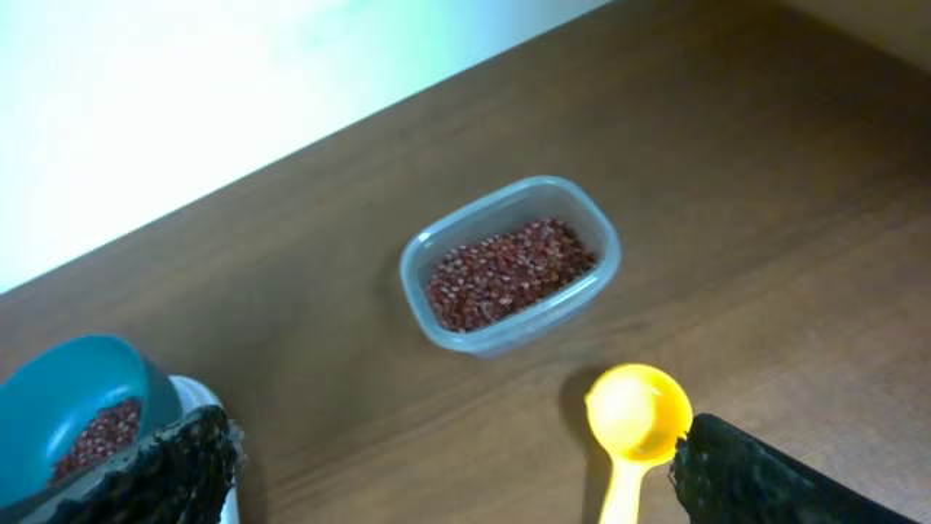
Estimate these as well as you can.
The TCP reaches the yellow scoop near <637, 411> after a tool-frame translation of 4.9 inches right, 6.5 inches down and 7.4 inches forward.
